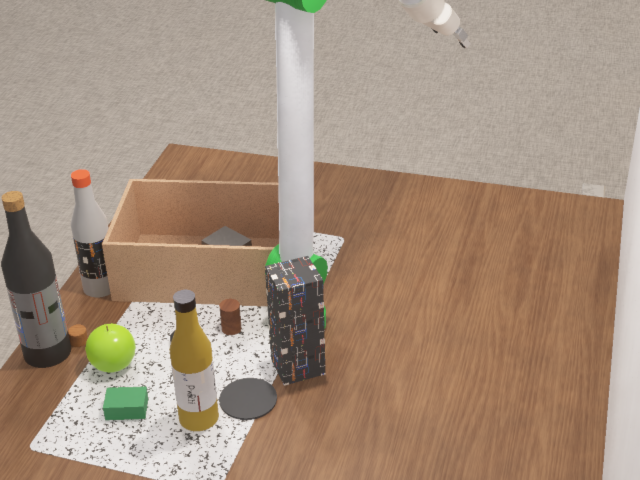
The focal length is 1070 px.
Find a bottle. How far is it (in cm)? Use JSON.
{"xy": [89, 236], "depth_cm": 176.7}
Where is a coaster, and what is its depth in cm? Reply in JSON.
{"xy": [248, 398], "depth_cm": 162.6}
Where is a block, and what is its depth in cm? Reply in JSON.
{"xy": [125, 403], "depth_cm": 159.2}
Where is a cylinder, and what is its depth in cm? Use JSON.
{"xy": [77, 335], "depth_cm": 172.3}
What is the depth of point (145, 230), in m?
1.979
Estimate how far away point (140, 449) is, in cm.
155.1
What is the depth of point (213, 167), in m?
2.177
